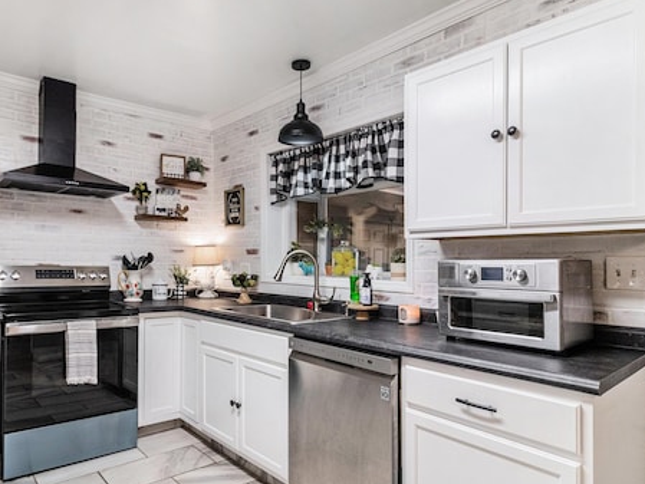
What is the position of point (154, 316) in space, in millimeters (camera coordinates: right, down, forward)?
(-1195, 530, 3120)

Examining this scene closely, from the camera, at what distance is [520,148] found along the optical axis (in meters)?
1.90

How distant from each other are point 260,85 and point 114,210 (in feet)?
5.07

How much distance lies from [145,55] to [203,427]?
247 centimetres

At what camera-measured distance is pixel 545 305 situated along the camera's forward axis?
1700mm

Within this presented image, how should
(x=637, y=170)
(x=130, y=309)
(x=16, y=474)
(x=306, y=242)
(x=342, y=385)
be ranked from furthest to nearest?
(x=306, y=242), (x=130, y=309), (x=16, y=474), (x=342, y=385), (x=637, y=170)

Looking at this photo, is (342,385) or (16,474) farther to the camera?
(16,474)

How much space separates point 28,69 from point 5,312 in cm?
170

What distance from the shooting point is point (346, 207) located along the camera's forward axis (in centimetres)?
333

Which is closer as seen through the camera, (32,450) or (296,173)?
(32,450)

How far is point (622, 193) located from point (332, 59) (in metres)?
1.98

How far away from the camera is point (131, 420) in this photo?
113 inches

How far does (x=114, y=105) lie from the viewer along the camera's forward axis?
3.67 m

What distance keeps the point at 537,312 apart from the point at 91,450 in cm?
263

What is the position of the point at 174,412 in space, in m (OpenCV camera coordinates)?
(-1.08, 1.25, 3.19)

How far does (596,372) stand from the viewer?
146cm

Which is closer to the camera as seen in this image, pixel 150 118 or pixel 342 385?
pixel 342 385

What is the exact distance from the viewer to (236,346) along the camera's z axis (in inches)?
105

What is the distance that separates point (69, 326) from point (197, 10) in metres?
1.95

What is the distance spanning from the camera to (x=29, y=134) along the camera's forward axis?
3221 millimetres

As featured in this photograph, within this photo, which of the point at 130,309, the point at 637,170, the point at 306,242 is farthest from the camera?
the point at 306,242

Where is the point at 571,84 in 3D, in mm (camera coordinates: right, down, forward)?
(884, -564, 1789)

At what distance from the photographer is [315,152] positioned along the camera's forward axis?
10.9 feet
